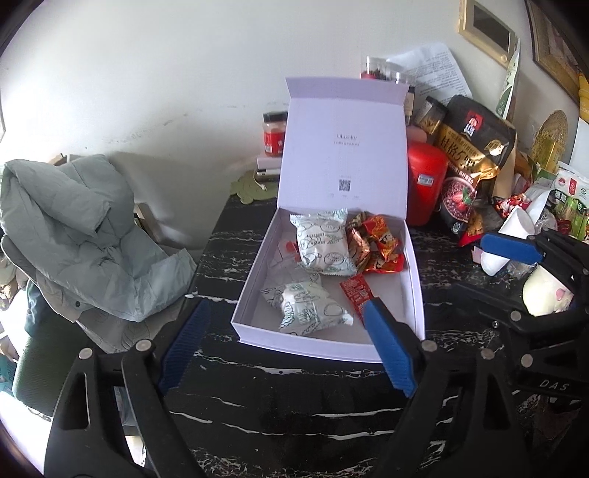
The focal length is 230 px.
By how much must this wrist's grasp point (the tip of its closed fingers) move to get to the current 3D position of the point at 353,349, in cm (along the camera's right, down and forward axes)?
(7.2, 8.8, 8.6)

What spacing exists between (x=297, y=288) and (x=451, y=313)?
9.79 inches

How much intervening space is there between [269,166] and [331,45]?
34.4 cm

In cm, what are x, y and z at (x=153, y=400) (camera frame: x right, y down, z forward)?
(-4.0, 4.9, 4.5)

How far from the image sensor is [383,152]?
351 mm

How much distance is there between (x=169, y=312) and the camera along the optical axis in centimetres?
60.1

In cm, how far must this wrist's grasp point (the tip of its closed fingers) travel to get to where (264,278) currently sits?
21.5

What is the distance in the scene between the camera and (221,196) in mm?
692

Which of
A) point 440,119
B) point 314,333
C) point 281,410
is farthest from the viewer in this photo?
point 440,119

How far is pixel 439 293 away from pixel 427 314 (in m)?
0.049

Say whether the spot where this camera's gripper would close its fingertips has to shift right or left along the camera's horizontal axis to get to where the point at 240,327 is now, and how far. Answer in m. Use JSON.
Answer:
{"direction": "left", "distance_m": 0.053}

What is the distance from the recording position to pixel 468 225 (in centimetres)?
35.6

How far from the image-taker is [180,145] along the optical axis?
578 millimetres

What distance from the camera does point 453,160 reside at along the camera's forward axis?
1.136 ft

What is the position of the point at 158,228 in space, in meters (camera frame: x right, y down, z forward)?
(-0.525, -0.032, 0.816)

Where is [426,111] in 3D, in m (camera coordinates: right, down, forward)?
(0.302, -0.270, 0.370)

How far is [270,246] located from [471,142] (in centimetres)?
42.9

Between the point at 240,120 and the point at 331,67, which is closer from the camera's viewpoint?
the point at 331,67

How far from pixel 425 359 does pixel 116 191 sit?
2.723 ft

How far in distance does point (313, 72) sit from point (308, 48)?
0.065m

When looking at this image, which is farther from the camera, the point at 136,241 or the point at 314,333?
the point at 136,241

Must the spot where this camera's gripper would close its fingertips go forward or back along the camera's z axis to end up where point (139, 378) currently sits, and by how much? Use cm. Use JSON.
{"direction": "back", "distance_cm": 7.9}

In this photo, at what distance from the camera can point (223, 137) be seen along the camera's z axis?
558 millimetres

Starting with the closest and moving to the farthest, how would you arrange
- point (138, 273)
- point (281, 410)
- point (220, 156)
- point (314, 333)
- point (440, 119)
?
1. point (281, 410)
2. point (314, 333)
3. point (440, 119)
4. point (220, 156)
5. point (138, 273)

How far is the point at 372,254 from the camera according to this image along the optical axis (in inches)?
13.22

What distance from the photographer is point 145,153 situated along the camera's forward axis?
595mm

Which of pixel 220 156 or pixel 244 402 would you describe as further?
pixel 220 156
